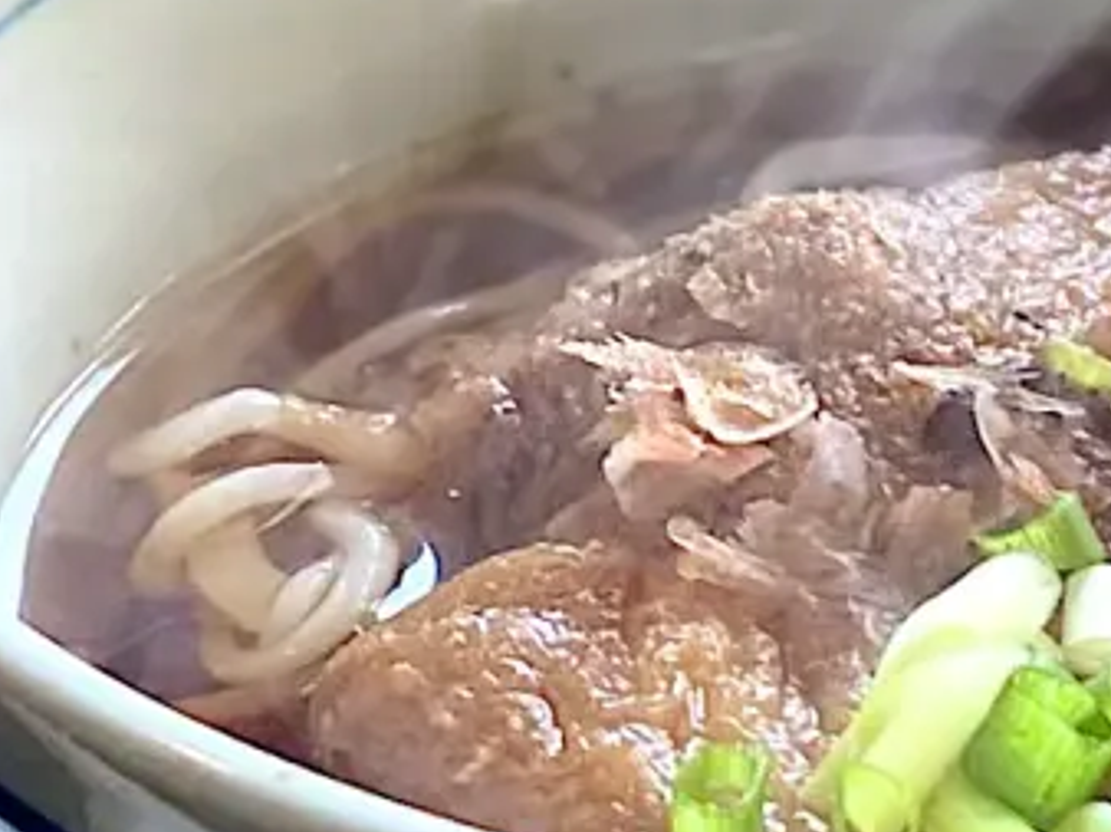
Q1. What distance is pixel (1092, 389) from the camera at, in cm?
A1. Looks like 42.6 cm.

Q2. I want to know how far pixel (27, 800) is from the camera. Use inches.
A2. It's about 13.6 in away.

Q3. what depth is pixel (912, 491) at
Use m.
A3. It's about 0.422 m away.

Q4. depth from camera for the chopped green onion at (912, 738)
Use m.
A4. 0.381 m.

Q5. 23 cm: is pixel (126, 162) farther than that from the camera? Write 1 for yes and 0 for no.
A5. 1

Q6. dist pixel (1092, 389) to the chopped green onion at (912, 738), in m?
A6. Roughly 0.050 m.

